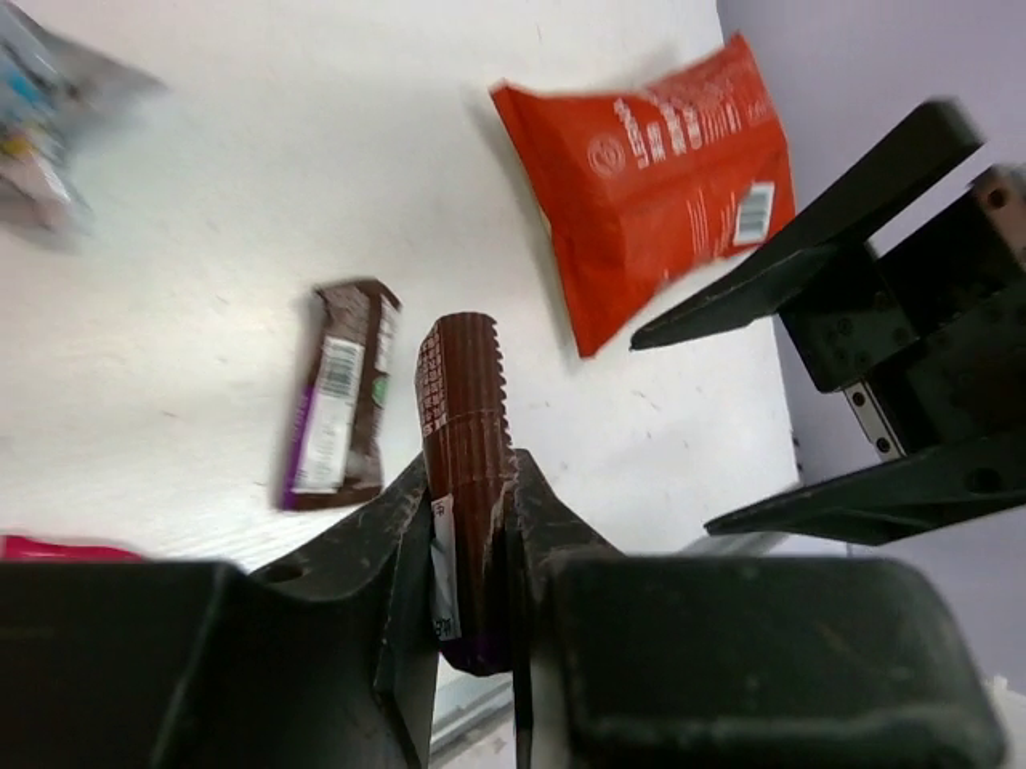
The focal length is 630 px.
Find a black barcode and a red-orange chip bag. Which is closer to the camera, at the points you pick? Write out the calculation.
Black barcode: at (757, 207), depth ≈ 51.3 cm
Red-orange chip bag: at (661, 180), depth ≈ 43.5 cm
Depths: 43.5 < 51.3
Answer: red-orange chip bag
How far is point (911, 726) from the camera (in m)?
0.03
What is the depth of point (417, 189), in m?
0.40
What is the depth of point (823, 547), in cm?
66.7
